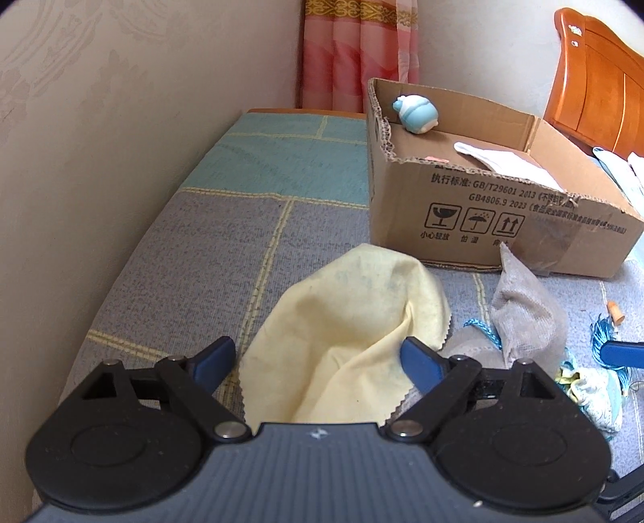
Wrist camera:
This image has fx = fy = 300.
what depth is the spot at pixel (355, 22) at Answer: 550 mm
Need the farther of the spot at pixel (70, 374) and the spot at pixel (359, 24) from the camera. Answer: the spot at pixel (359, 24)
Distance from the spot at pixel (355, 22) to the spot at pixel (349, 91)? Answer: 197 mm
If you stretched a string from the spot at pixel (359, 24) straight to the spot at pixel (70, 374), how long would it be? Answer: 838 mm
quick check: the spot at pixel (349, 91) or the spot at pixel (201, 254) closer to cam? Answer: the spot at pixel (201, 254)
